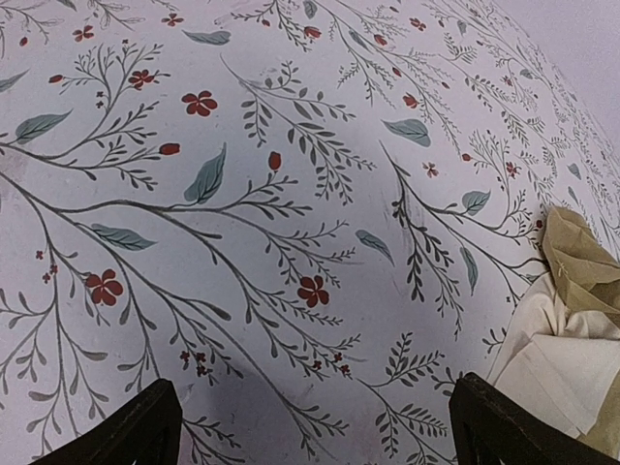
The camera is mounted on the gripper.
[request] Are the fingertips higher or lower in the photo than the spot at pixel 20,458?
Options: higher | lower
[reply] higher
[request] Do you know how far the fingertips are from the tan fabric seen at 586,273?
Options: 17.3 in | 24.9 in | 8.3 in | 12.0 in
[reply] 8.3 in
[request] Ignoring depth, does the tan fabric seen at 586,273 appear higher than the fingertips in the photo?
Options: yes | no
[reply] yes
